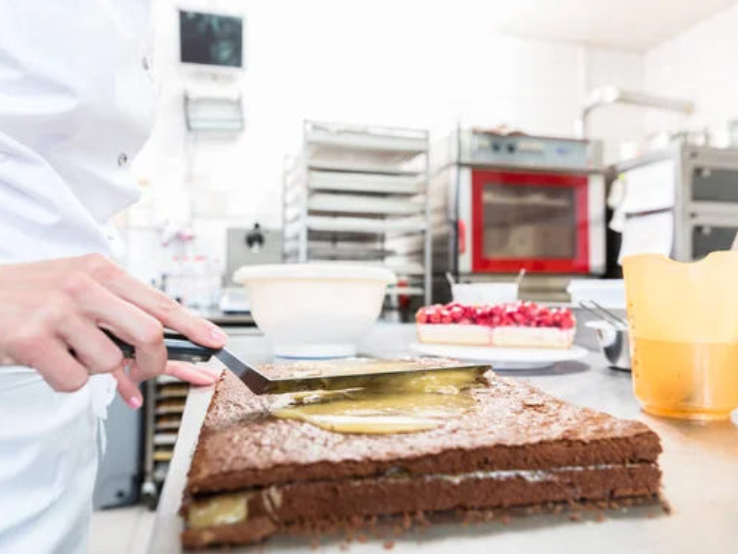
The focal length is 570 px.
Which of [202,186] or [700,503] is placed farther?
[202,186]

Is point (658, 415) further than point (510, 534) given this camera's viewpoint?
Yes

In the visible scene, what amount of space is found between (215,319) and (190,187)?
149cm

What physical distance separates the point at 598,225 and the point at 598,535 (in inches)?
131

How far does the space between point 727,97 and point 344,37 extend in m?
2.75

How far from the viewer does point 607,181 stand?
145 inches

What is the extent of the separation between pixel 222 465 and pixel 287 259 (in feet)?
10.4

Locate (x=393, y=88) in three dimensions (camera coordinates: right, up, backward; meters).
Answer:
(0.18, 1.40, -4.20)

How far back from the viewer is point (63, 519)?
2.76 feet

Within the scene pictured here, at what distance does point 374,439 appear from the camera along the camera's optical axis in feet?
1.46

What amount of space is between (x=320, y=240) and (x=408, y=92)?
1676 mm

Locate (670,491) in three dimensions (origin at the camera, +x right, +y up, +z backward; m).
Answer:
(0.24, -0.17, -0.46)

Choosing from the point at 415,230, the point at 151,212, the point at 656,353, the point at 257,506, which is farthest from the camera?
the point at 151,212

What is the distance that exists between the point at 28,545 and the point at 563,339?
0.91 metres

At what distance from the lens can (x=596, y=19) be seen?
4206 millimetres

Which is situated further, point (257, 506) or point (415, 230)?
point (415, 230)

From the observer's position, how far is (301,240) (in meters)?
2.95

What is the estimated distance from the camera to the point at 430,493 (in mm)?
405

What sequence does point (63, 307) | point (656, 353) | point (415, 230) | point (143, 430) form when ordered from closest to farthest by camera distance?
1. point (63, 307)
2. point (656, 353)
3. point (143, 430)
4. point (415, 230)

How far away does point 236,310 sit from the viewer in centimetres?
279

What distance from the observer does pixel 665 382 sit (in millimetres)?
689

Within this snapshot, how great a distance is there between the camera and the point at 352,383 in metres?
0.60

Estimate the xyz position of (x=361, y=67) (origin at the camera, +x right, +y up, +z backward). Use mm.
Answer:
(-54, 1524, -4123)
